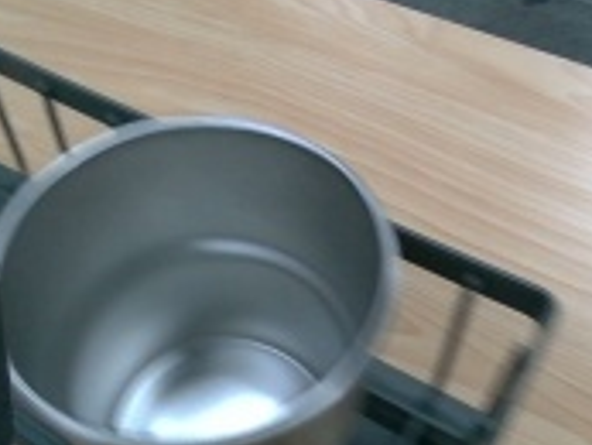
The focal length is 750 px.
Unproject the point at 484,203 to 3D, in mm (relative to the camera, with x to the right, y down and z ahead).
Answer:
(81, -8, 321)

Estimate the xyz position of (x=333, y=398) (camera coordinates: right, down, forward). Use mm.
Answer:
(7, 34, 142)

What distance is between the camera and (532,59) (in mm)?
381

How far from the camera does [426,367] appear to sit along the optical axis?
27.4 cm

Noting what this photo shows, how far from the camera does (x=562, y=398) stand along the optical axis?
264mm

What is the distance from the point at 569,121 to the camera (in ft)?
1.155

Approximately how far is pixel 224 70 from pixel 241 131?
0.207 meters

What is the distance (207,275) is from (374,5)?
255 millimetres

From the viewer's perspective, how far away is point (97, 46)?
15.32 inches

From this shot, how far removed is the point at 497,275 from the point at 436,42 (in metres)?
0.234

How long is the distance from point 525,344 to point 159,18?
0.256 metres

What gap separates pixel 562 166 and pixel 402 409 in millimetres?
165

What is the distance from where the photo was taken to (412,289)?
0.964ft

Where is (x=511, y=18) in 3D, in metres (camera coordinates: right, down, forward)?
(0.414, -0.391, 1.445)

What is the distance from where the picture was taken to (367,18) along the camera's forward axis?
0.403 m

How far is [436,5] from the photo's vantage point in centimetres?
147.5

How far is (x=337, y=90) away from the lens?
1.203 feet
